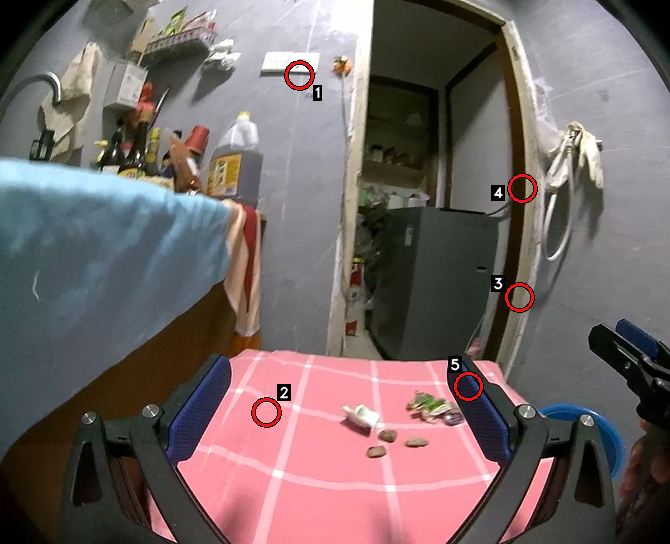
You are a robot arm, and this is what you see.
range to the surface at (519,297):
821 mm
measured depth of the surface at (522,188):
777 mm
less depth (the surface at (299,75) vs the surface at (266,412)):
the surface at (266,412)
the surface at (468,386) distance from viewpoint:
84 mm
